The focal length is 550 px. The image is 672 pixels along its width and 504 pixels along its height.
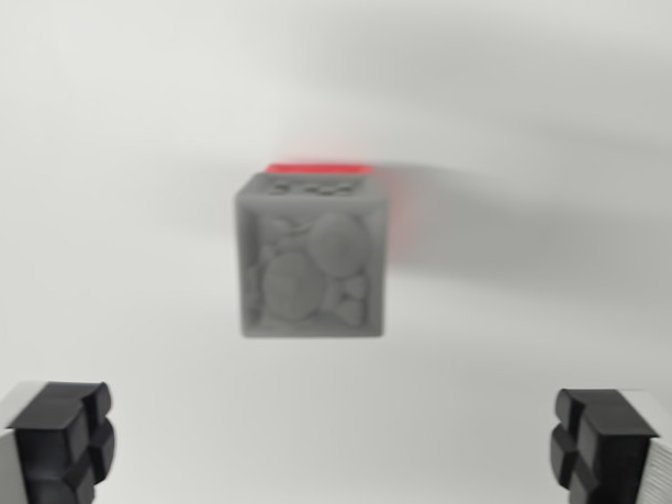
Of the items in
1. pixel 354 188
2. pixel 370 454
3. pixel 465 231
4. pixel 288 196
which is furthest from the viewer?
pixel 370 454

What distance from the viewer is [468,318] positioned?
325 millimetres

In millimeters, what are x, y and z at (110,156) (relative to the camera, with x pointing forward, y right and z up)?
(302, -121, 51)

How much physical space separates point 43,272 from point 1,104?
93 millimetres

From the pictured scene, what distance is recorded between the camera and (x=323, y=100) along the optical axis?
0.292 meters

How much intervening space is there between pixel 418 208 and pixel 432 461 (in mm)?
165

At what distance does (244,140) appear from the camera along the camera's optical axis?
29.8cm

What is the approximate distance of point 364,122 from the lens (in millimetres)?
294

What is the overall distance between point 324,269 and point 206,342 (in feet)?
0.507

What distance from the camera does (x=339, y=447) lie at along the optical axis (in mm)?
351

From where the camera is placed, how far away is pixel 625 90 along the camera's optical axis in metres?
0.286

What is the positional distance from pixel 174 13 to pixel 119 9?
0.089ft

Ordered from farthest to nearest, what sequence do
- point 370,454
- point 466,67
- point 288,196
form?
point 370,454
point 466,67
point 288,196

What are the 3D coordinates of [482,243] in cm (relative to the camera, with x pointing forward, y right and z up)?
(31.2, 8.2, 0.5)

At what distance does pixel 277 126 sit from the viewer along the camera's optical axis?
0.971 feet

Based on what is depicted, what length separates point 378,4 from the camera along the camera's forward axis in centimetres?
27.8

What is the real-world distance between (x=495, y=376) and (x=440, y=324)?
0.048 metres

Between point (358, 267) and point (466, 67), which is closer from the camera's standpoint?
point (358, 267)

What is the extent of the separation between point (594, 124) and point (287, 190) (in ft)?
0.572

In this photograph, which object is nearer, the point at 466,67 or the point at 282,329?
the point at 282,329

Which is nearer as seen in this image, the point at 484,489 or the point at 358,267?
the point at 358,267

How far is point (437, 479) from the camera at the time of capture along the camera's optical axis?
35.6 centimetres

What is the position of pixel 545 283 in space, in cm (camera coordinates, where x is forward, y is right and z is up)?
(31.8, 12.0, -1.8)
